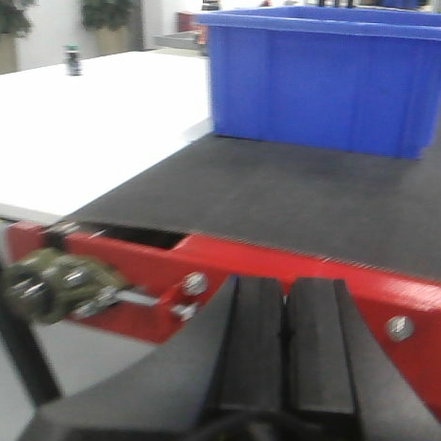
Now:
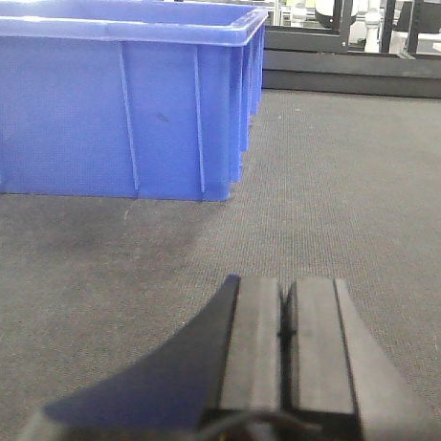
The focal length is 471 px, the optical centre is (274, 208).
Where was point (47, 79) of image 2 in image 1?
[312, 62]
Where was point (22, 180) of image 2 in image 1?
[278, 131]
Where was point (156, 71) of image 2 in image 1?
[387, 59]
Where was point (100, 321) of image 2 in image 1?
[355, 210]
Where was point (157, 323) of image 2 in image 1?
[390, 215]
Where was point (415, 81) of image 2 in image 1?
out of view
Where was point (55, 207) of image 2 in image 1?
[300, 150]
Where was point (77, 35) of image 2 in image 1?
[340, 33]
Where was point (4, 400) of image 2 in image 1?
[315, 233]
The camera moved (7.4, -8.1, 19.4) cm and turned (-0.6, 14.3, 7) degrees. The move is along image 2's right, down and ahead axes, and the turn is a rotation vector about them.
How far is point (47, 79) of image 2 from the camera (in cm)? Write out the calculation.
Same point in image 1: (312, 62)
Lens distortion: small
With the camera's turn undone = (312, 62) rotated by (0.6, -14.3, -7) degrees = (175, 58)
Disparity in x = 175 - 47 = 128 px
Pixels from centre = 175 - 274 = -99 px
Depth = (focal length · move right - pixels from centre · move ahead) / disparity = (471 · 7.4 - (-99) · 19.4) / 128 = (3485.4 - (-1920.6)) / 128 = 5406 / 128 = 42.2 cm
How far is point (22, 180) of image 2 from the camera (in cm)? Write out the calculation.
Same point in image 1: (278, 131)
Lens distortion: small
With the camera's turn undone = (278, 131) rotated by (0.6, -14.3, -7) degrees = (148, 131)
Disparity in x = 148 - 22 = 126 px
Pixels from centre = 148 - 274 = -126 px
Depth = (focal length · move right - pixels from centre · move ahead) / disparity = (471 · 7.4 - (-126) · 19.4) / 126 = (3485.4 - (-2444.4)) / 126 = 5929.8 / 126 = 47.1 cm
